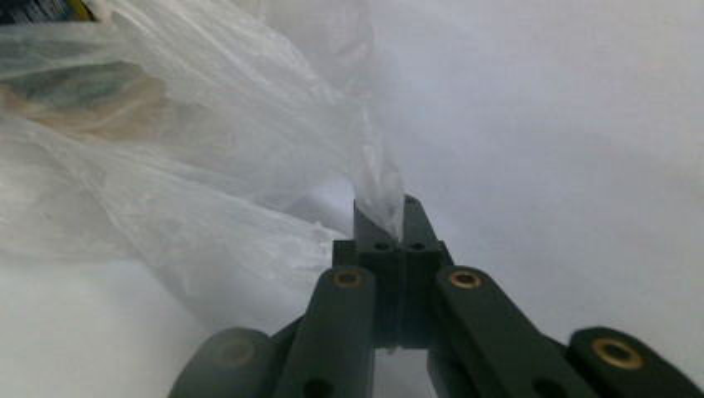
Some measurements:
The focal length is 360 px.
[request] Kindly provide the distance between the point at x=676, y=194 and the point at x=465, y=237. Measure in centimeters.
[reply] About 8.3 centimeters.
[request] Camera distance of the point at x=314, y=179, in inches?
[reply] The point at x=314, y=179 sits about 6.7 inches away.
